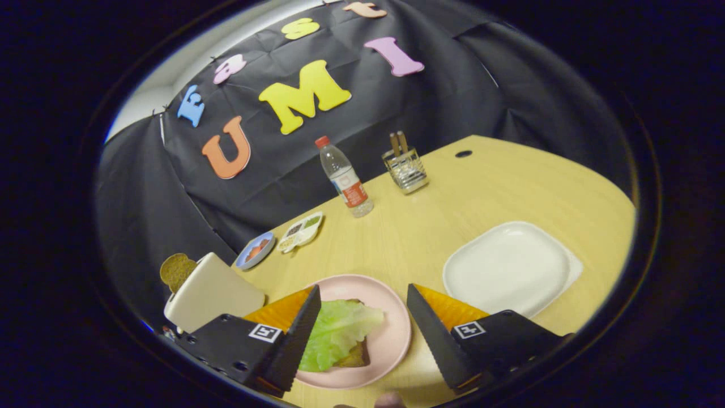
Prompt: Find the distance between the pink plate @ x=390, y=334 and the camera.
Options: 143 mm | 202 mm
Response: 143 mm

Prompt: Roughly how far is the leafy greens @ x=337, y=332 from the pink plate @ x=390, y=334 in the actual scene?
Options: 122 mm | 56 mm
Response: 56 mm

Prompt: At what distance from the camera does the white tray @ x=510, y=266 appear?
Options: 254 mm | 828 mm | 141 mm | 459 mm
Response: 141 mm

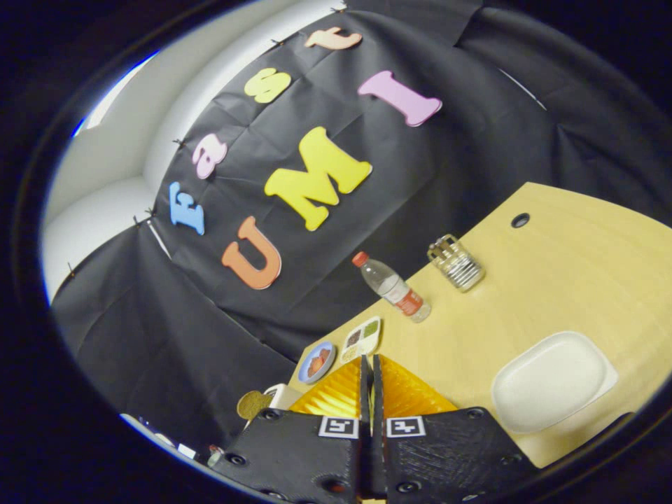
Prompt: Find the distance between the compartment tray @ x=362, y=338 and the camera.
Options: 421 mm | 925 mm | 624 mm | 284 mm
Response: 624 mm

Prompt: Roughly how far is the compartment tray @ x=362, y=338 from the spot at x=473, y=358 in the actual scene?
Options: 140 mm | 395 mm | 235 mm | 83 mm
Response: 395 mm

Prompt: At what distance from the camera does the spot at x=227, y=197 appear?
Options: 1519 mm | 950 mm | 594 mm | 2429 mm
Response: 950 mm

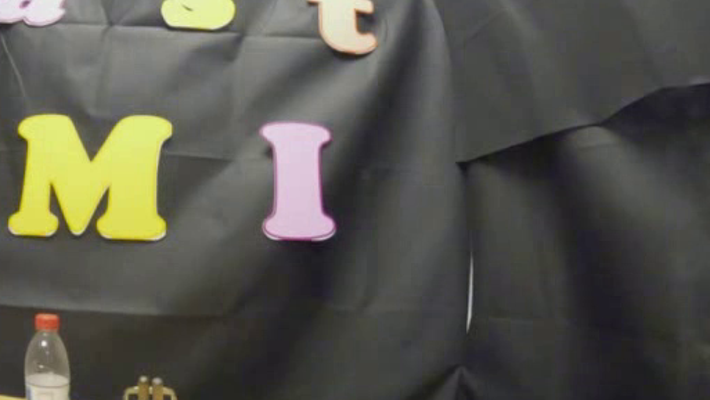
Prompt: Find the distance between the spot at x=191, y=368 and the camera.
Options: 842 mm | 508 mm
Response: 842 mm

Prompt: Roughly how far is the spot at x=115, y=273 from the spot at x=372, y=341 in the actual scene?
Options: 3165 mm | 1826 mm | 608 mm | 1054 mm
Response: 608 mm

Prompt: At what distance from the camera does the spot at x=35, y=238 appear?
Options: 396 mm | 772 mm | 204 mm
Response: 772 mm

